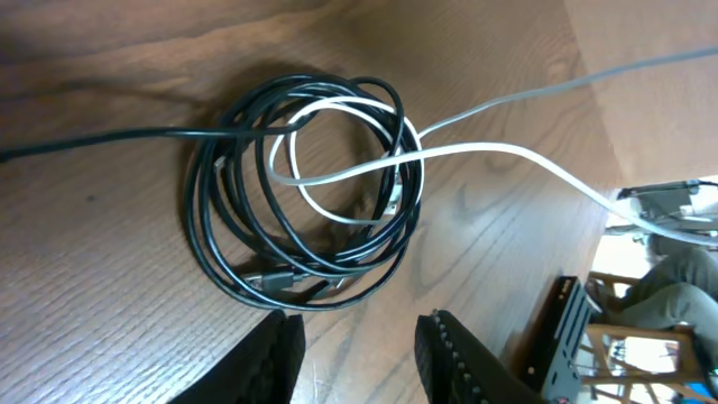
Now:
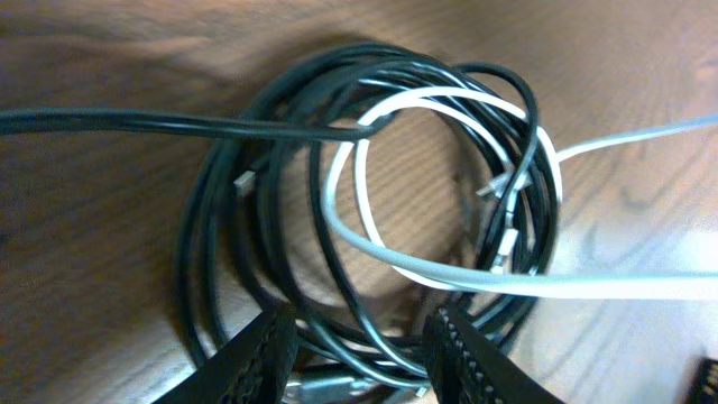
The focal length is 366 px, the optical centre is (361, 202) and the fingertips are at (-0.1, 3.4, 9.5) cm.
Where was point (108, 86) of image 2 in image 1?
[133, 114]
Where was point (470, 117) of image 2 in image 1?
[363, 113]
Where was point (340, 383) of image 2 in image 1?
[286, 276]
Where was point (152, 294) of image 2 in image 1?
[173, 228]
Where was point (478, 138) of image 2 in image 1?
[371, 126]
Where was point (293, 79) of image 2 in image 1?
[244, 99]
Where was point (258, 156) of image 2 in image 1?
[226, 148]
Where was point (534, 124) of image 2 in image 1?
[401, 115]
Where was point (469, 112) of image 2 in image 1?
[362, 110]
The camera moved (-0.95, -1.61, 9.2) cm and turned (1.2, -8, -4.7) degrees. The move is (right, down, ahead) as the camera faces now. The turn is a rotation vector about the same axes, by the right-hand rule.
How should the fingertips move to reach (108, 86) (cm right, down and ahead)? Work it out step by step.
Same point in image 1: (133, 114)
Lens distortion: small
Corrected for the turn = (133, 114) rotated by (-1.2, 8, 4.7) degrees = (206, 113)
Shift in x = 206 - 108 = 98 px
Pixels from centre = 206 - 361 = -155 px
Depth = (focal length * move right - pixels from centre * move ahead) / shift = (366 * (-0.95) - (-155) * 9.2) / 98 = (-347.7 - (-1426)) / 98 = 1078.3 / 98 = 11.0 cm
Right of the camera = (x - centre x) * depth / focal length = (108 - 361) * 11.0 / 366 = -7.6 cm
Down from the camera = (y - centre y) * depth / focal length = (86 - 202) * 11.0 / 366 = -3.5 cm
Offset = (right, down, depth) - fingertips = (-7.6, -3.5, 11.0) - (-0.1, 3.4, 9.5) = (-7.5, -6.9, 1.5) cm
Would the fingertips close on that exact spot? no
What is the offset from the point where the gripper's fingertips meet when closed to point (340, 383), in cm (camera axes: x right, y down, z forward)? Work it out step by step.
Same point in image 1: (286, 276)
Lens distortion: small
Corrected for the turn = (286, 276) rotated by (-1.2, 8, 4.7) degrees = (332, 278)
Shift in y = 278 - 383 = -105 px
Pixels from centre = 278 - 202 = 76 px
Depth = (focal length * move down - pixels from centre * move ahead) / shift = (366 * (-1.61) - 76 * 9.2) / (-105) = (-589.26 - 699.2) / (-105) = -1288.46 / (-105) = 12.3 cm
Right of the camera = (x - centre x) * depth / focal length = (340 - 361) * 12.3 / 366 = -0.7 cm
Down from the camera = (y - centre y) * depth / focal length = (383 - 202) * 12.3 / 366 = 6.1 cm
Offset = (right, down, depth) - fingertips = (-0.7, 6.1, 12.3) - (-0.1, 3.4, 9.5) = (-0.6, 2.7, 2.8) cm
Would the fingertips close on that exact spot? no
